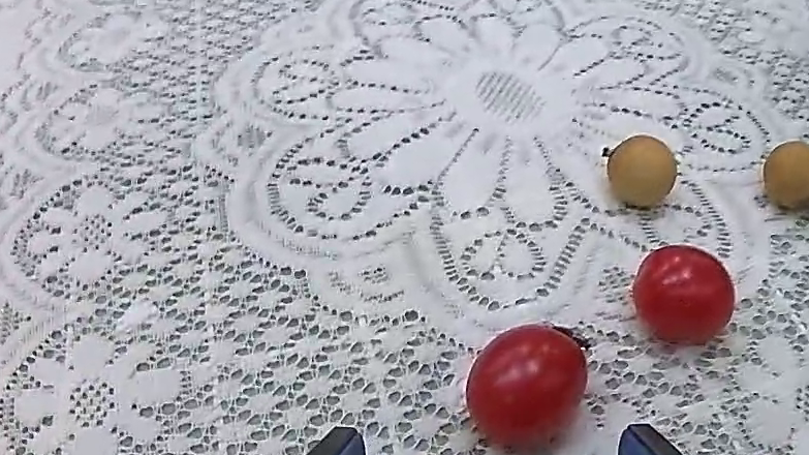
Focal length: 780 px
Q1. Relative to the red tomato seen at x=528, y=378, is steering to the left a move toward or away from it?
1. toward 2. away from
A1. 2

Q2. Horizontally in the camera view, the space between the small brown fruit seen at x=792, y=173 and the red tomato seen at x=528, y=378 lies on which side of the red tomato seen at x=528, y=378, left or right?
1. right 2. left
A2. 1

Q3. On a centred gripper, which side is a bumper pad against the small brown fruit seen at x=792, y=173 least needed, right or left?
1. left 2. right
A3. 1

